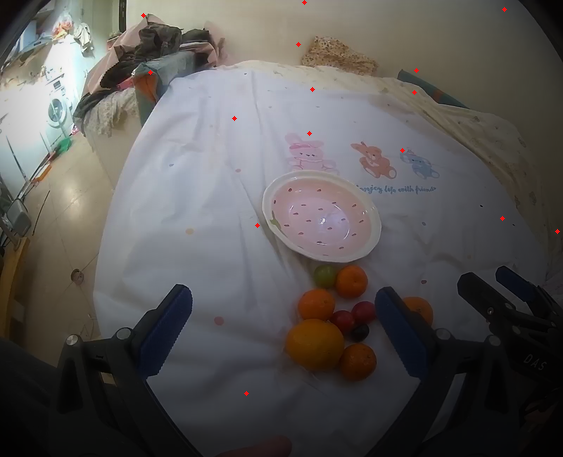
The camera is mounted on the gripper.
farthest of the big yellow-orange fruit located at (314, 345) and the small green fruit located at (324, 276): the small green fruit
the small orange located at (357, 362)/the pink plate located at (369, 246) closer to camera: the small orange
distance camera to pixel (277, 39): 1.132 meters
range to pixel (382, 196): 0.407 meters
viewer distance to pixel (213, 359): 0.183 meters
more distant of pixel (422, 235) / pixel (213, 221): pixel (422, 235)
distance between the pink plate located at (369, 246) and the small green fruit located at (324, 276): 0.092 meters
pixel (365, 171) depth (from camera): 0.452 meters
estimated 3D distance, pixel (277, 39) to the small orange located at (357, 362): 1.761 meters
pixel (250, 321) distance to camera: 0.222 meters
